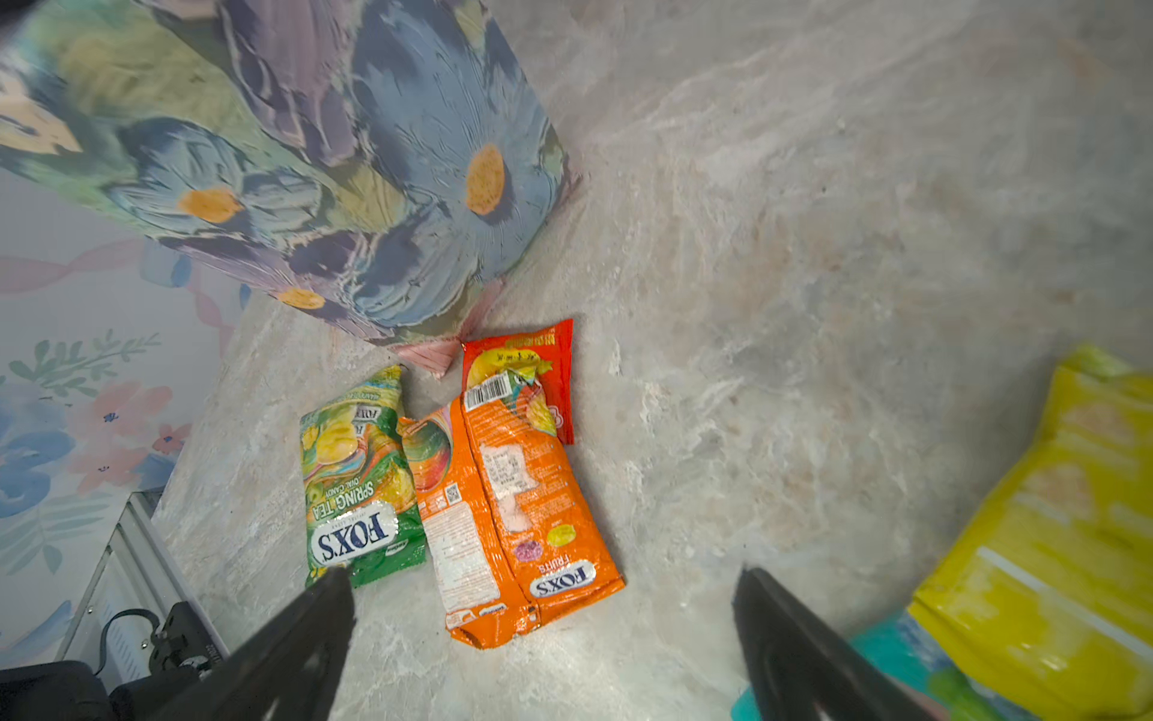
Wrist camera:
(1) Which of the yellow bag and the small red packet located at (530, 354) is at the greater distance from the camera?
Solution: The small red packet
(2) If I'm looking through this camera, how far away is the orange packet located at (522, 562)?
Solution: 255 millimetres
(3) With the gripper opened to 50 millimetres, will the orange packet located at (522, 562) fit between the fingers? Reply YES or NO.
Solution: NO
